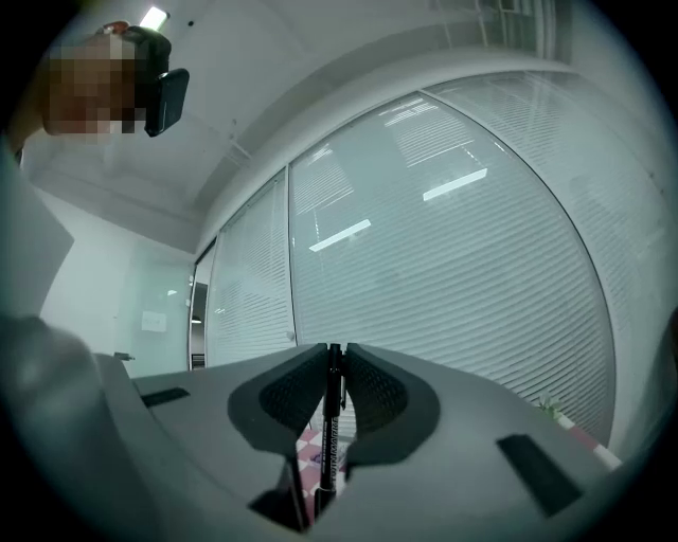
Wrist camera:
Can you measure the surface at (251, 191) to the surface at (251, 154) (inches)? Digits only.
41.7
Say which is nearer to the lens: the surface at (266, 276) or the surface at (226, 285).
surface at (266, 276)
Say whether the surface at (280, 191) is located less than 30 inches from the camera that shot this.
No.
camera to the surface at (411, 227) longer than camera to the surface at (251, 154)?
No.
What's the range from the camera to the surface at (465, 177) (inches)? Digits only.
17.2
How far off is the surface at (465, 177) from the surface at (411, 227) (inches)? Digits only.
11.1
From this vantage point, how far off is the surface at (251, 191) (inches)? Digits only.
51.1
